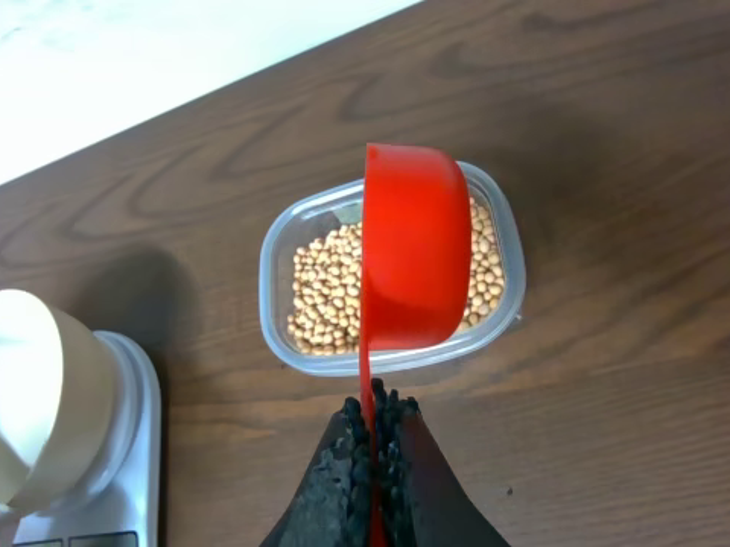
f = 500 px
How do the point at (92, 414) and the point at (90, 151) compare, which is closer to the camera? Reply in plain English.
Answer:
The point at (92, 414) sits closer.
Looking at this photo, is the point at (72, 211) or the point at (73, 433) farther from where the picture was taken? Reply in plain English.
Answer:
That's the point at (72, 211).
The point at (522, 233) — depth? Report lengths in cm. Roughly is fine. Reply in plain English.
Answer:
34 centimetres.
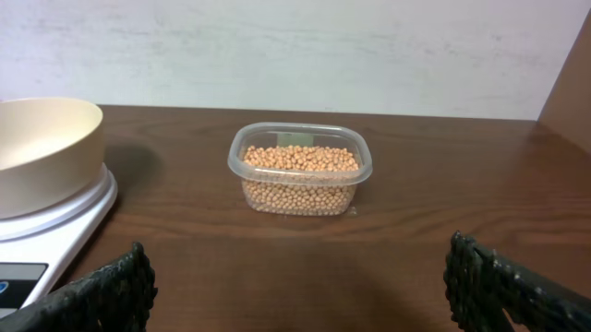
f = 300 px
How do the point at (60, 124) and the point at (339, 273) compare, which is closer to the camera? Reply in plain English.
Answer:
The point at (339, 273) sits closer.
Looking at this photo, is the point at (171, 285) or the point at (572, 118) farther from where the picture was taken? Reply in plain English.
Answer:
That's the point at (572, 118).
The point at (431, 209) — depth? Report lengths in cm. Roughly is fine. Reply in plain English.
Answer:
37 centimetres.
